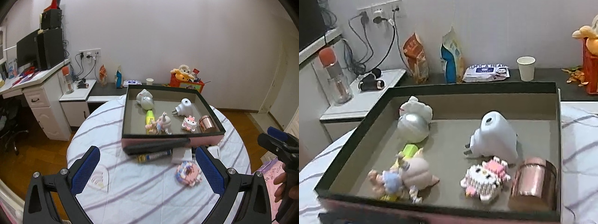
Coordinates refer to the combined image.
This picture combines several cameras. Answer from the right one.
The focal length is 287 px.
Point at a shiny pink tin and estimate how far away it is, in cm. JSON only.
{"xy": [534, 183], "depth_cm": 27.7}
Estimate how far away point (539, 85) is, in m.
0.406
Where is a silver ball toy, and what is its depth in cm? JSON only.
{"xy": [413, 121], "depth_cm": 39.8}
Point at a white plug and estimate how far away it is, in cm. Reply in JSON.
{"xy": [493, 135], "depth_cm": 33.7}
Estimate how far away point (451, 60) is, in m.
1.121
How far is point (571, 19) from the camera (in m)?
1.066
